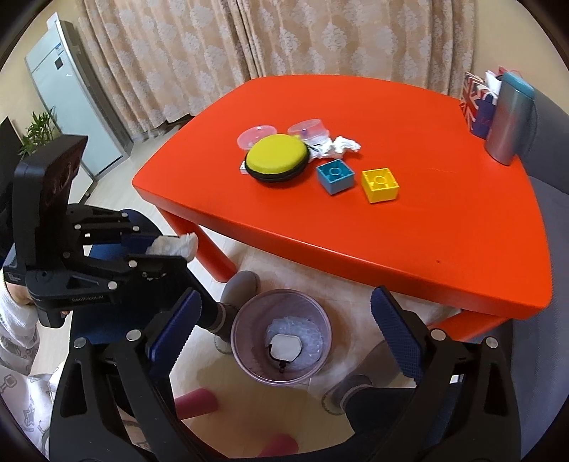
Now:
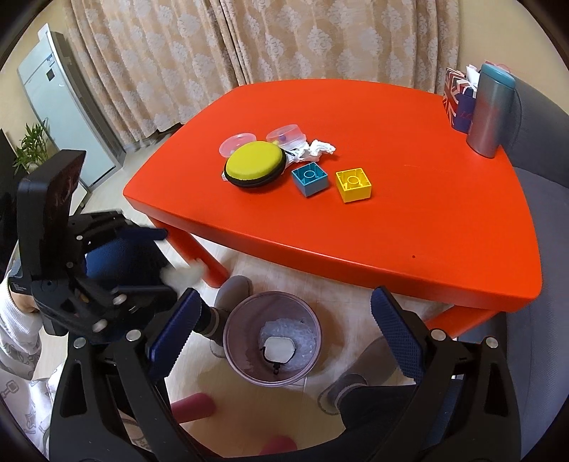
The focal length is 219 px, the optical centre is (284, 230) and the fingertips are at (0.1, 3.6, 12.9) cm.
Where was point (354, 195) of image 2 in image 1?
[381, 195]
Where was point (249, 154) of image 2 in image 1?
[271, 147]
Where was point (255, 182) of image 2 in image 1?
[278, 177]
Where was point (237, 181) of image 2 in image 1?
[259, 175]
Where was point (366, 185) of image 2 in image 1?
[393, 186]
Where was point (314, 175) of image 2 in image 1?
[340, 172]
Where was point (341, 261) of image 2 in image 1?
[367, 263]
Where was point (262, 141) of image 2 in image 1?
[284, 135]
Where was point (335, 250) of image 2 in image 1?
[361, 251]
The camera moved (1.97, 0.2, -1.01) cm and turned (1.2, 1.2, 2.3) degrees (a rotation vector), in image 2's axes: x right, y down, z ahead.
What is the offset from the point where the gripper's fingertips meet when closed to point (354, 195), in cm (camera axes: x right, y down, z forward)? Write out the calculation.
Same point in image 1: (381, 195)
Lens distortion: too large to triangulate
Estimated depth ≈ 22.4 cm
Right of the camera ≈ 7.5 cm
Down from the camera ≈ -3.8 cm
Offset = (right, down, depth) − fingertips = (7.5, -3.8, 22.4) − (0.1, 3.6, 12.9) = (7.4, -7.4, 9.5) cm
Is that point where the fingertips would close? no
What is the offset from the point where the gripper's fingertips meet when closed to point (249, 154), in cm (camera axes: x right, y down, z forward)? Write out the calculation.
Same point in image 1: (271, 147)
Lens distortion: too large to triangulate
Estimated depth ≈ 26.6 cm
Right of the camera ≈ -4.6 cm
Down from the camera ≈ -9.7 cm
Offset = (right, down, depth) − fingertips = (-4.6, -9.7, 26.6) − (0.1, 3.6, 12.9) = (-4.7, -13.3, 13.7) cm
Is that point where the fingertips would close? no
